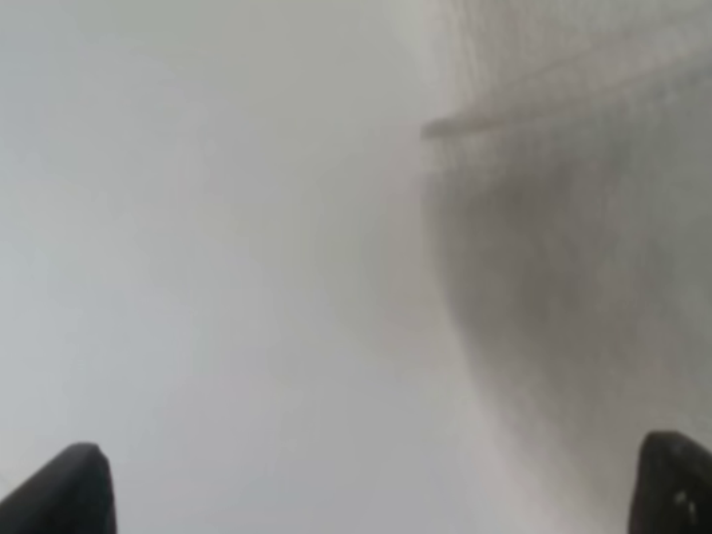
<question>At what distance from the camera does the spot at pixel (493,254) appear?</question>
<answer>17.1 centimetres</answer>
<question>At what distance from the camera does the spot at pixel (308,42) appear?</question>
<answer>17.1 centimetres</answer>
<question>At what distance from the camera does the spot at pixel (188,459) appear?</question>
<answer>19.4 centimetres</answer>
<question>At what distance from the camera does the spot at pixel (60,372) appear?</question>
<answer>19.2 centimetres</answer>
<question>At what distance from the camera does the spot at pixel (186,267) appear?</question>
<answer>18.4 centimetres</answer>
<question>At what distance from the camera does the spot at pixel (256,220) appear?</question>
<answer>18.0 centimetres</answer>
